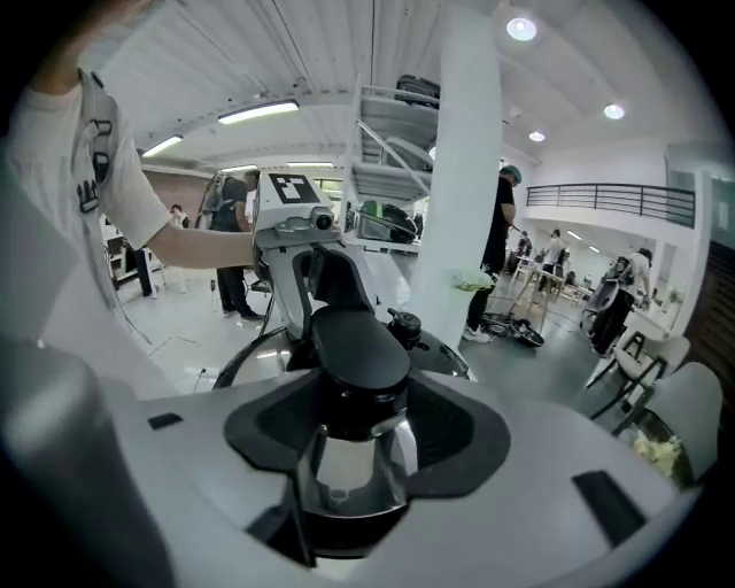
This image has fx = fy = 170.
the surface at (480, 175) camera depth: 0.58 meters
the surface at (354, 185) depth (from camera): 1.36 meters
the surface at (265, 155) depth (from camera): 3.44 meters
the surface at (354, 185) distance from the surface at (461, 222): 1.04 meters
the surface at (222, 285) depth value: 1.54 meters
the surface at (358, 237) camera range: 1.03 meters
